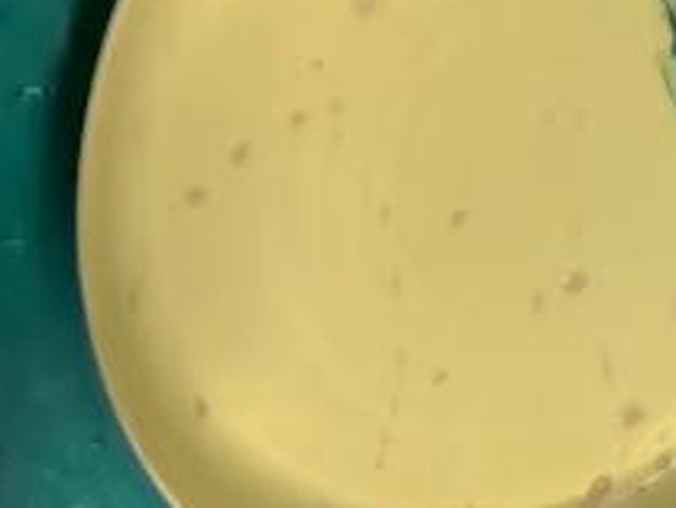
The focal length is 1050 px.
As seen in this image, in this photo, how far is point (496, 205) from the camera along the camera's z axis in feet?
0.676

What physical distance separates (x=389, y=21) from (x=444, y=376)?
72 millimetres

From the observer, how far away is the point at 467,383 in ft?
0.711

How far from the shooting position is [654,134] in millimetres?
215

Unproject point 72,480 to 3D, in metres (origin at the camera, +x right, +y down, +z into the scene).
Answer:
(-0.051, 0.043, 0.196)

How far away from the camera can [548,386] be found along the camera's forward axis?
0.224 metres

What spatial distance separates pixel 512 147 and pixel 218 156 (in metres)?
0.057

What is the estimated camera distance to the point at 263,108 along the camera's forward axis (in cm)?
18.1

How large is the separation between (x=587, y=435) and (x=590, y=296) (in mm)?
32

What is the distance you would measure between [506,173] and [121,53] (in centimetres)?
8.1

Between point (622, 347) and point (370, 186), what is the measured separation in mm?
70

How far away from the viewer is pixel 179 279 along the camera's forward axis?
184 millimetres

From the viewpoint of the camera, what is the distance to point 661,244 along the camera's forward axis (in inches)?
8.78

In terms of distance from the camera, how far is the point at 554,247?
0.214 metres

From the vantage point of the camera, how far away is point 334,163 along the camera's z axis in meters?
0.190

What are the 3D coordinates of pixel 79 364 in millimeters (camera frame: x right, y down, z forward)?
(-48, 20, 189)

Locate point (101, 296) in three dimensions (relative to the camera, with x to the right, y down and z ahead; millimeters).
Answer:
(-39, 7, 169)
